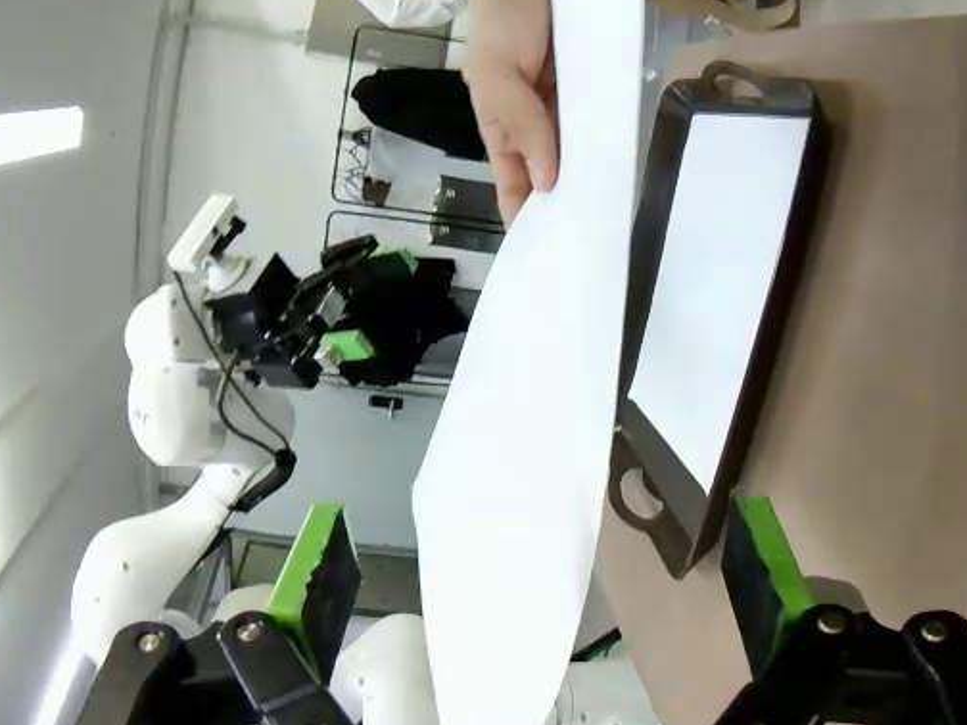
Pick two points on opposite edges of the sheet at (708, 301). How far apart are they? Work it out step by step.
Physical span ≈ 29.8 cm
Endpoints: (674, 449), (752, 115)
Span in the image = √((752 − 674)² + (449 − 115)²) = 343 px
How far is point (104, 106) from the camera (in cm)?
295.7
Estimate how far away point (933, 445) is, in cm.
31.2
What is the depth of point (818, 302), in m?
0.435
